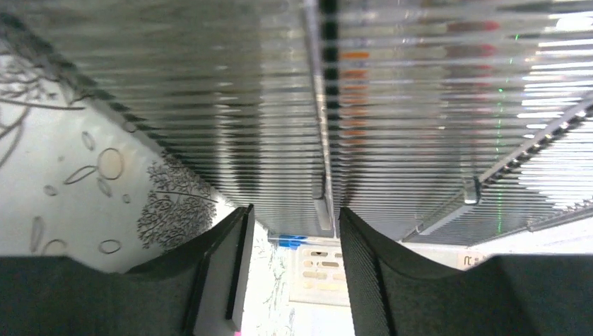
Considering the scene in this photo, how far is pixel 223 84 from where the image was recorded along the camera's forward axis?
0.224 ft

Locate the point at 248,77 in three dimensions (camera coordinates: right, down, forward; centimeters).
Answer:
(-1.0, -1.9, 6.5)

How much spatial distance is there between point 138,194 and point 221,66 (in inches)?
2.11

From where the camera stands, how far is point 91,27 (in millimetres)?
57

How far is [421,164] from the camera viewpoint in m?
0.096

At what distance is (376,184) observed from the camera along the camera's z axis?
0.115 m

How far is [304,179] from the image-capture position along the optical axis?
0.119 metres

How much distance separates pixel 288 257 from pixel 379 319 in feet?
0.919

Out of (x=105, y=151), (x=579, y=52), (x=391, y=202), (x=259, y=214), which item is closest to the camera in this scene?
(x=579, y=52)

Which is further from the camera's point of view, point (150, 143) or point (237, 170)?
point (237, 170)

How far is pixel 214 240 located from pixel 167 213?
0.96 inches

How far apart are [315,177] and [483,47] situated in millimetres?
74

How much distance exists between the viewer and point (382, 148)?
0.088 meters

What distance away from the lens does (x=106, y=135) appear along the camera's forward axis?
8.0 centimetres

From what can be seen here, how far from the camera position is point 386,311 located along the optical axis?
0.210ft

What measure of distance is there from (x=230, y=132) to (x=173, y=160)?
0.115 feet

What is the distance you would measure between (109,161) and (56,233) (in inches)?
0.87

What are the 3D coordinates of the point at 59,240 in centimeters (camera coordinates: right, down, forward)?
(-5.3, 1.6, 6.7)

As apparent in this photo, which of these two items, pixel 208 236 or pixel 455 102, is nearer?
pixel 455 102

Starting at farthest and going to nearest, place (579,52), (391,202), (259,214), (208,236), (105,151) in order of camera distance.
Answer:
1. (259,214)
2. (391,202)
3. (208,236)
4. (105,151)
5. (579,52)

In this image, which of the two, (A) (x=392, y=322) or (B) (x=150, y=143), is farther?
(B) (x=150, y=143)

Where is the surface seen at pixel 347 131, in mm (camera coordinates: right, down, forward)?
(14, -10, 81)

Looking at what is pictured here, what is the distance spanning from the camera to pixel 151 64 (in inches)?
2.55
